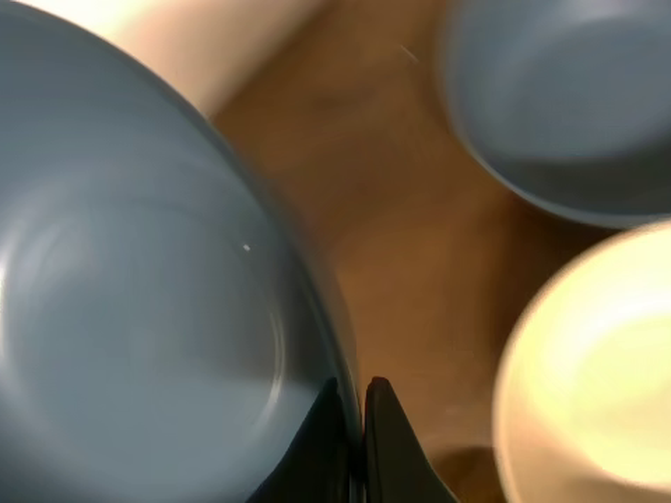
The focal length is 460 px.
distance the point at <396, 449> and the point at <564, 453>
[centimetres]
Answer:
The segment joining the point at <396, 449> and the point at <564, 453> has a length of 20.8 cm.
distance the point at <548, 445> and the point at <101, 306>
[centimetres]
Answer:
The segment joining the point at <548, 445> and the point at <101, 306> has a length of 21.0 cm.
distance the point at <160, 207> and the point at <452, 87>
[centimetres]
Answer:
The segment joining the point at <160, 207> and the point at <452, 87> has a length of 21.6 cm.
